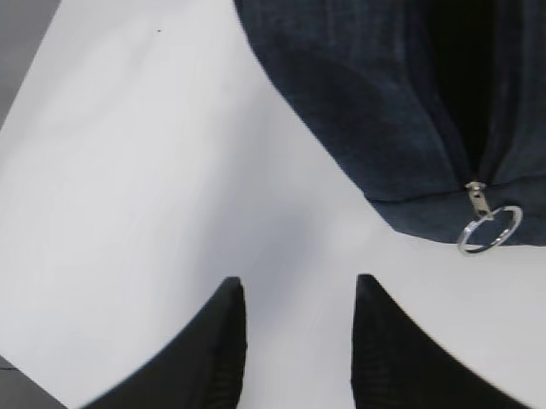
Q1. Tell me the horizontal and vertical moves to align the end effector with the lunch bag at (488, 149).
A1. It needs 6.1 cm right and 3.0 cm up.

Q2. Measured only along the gripper's pointing direction, how far away from the fingertips is the lunch bag at (488, 149)?
A2. Roughly 4.0 cm.

